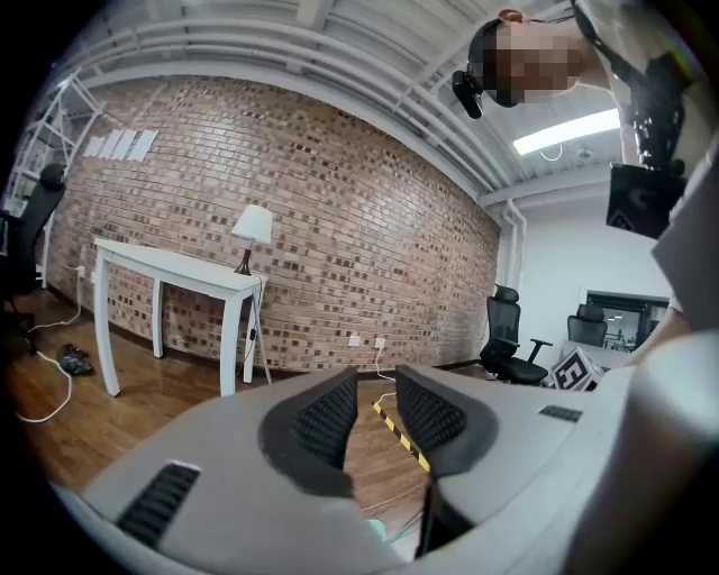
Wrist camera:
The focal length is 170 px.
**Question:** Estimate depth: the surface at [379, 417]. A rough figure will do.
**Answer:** about 37in

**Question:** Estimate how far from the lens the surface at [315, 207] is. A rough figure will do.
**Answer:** about 45in

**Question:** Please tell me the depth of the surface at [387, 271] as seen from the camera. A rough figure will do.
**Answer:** about 56in

